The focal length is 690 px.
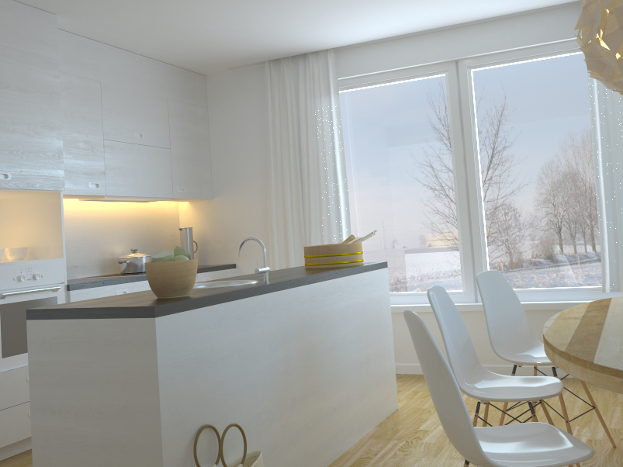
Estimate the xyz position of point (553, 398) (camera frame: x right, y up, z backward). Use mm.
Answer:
(1562, -1061, -4482)

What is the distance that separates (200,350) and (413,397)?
2551mm

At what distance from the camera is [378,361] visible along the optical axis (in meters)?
4.25

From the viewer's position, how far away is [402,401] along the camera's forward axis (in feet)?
15.4

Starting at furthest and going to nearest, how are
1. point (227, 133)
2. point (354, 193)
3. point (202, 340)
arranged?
point (227, 133) > point (354, 193) > point (202, 340)

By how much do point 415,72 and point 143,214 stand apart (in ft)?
8.63

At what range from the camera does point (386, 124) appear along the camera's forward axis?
18.6 feet

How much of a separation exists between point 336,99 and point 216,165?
1322 millimetres

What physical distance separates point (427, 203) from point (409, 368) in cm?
133

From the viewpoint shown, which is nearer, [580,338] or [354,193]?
[580,338]

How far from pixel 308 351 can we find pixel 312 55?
3.17 metres

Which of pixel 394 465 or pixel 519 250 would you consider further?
pixel 519 250

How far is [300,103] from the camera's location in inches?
229

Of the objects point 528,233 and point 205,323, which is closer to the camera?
point 205,323

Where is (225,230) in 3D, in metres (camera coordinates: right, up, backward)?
(-0.78, 0.03, -6.26)

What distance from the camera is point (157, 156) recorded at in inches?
221

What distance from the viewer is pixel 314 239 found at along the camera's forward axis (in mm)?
5754

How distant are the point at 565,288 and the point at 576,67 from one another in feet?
5.37

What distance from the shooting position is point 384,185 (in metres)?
5.70

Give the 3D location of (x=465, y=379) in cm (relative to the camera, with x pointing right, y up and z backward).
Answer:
(65, -62, -294)

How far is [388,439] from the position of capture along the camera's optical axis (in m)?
3.87

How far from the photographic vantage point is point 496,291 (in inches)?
146

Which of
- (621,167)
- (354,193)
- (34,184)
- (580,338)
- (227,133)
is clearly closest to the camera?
(580,338)
